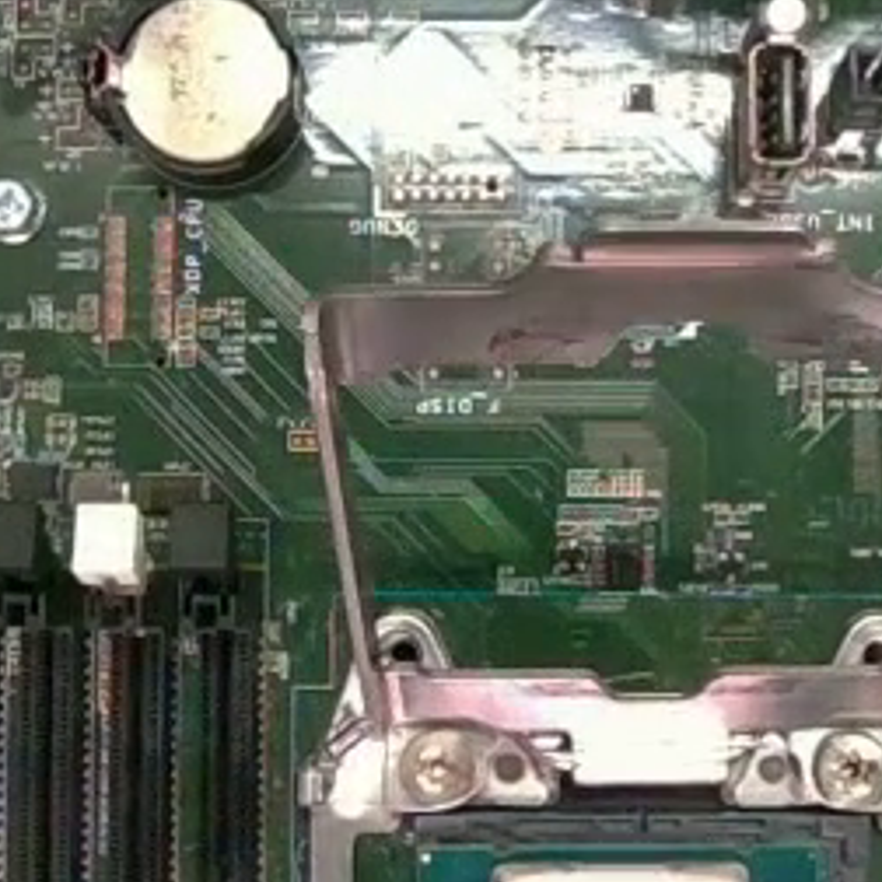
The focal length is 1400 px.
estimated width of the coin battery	2.5 centimetres.
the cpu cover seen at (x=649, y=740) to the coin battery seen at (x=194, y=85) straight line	9.1 centimetres.
